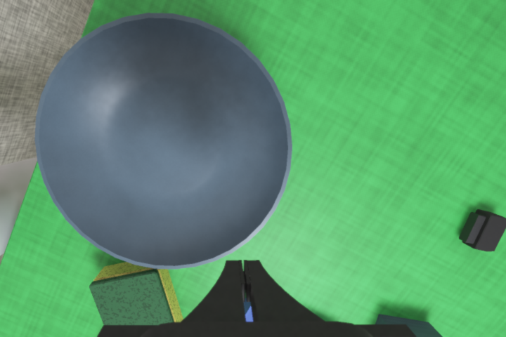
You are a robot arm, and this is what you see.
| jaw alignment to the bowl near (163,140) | Left: 6.0 centimetres, up: 6.1 centimetres |
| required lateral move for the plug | Right |
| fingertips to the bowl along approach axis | 8.6 centimetres |
